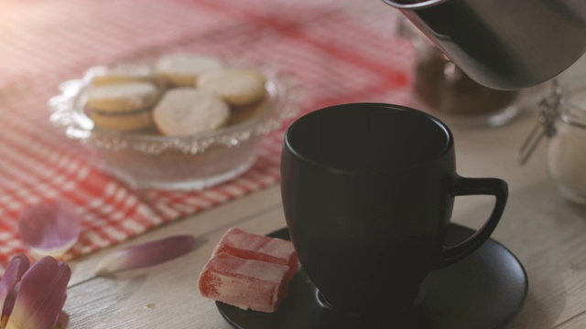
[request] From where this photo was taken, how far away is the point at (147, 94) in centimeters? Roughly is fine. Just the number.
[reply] 77
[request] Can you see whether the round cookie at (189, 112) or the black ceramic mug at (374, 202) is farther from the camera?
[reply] round cookie
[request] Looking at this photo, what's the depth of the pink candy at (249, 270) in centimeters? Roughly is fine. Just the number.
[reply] 62
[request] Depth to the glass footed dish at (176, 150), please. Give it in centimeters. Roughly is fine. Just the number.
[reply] 76
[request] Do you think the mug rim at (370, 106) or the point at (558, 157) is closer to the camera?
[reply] mug rim at (370, 106)
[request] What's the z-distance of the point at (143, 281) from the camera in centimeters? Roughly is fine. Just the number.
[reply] 67
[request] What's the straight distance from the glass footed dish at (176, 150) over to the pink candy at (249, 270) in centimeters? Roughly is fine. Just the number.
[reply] 16
